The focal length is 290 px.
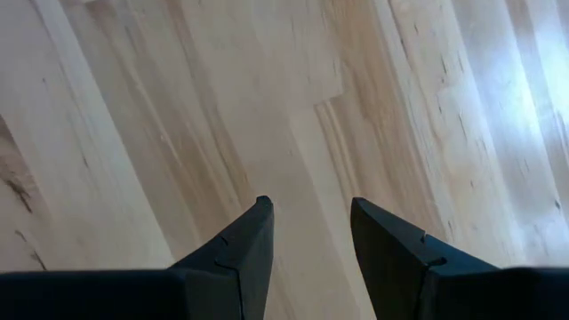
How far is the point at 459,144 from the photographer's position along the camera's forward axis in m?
0.197

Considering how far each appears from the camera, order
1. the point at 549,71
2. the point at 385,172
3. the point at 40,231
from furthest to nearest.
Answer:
the point at 549,71
the point at 385,172
the point at 40,231

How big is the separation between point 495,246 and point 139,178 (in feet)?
0.796

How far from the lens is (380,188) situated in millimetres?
185

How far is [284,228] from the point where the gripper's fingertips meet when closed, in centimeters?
6.7

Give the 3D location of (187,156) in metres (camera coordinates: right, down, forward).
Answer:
(-0.056, -0.002, 0.157)

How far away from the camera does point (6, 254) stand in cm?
13.9

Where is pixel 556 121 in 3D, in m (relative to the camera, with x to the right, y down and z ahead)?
(0.203, -0.030, 0.217)

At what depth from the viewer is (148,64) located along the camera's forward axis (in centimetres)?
15.1

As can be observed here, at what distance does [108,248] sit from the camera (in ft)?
0.491

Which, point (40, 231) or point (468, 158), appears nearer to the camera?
point (40, 231)

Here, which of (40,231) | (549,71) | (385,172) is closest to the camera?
(40,231)

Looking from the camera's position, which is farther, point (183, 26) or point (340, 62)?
point (340, 62)

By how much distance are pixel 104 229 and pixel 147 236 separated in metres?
0.021

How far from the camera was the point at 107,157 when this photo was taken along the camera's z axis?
14.8 cm

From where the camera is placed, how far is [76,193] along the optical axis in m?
0.146

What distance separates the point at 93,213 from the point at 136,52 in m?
0.087

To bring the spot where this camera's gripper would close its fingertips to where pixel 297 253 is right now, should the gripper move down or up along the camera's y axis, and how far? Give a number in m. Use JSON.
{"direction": "down", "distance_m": 0.038}

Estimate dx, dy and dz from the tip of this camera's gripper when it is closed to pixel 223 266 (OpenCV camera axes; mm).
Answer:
(-24, 3, -51)

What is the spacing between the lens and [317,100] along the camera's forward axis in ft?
0.569

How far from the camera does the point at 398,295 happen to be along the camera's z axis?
7.0 centimetres

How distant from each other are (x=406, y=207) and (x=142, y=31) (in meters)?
0.188

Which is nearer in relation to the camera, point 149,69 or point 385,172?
point 149,69

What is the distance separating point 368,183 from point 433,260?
0.404 feet

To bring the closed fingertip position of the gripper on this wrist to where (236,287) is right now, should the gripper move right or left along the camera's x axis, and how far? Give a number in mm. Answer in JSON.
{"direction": "left", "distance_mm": 21}

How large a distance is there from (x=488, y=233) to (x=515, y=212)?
0.091 ft

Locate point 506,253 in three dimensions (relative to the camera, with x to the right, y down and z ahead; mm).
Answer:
(160, 69, 210)
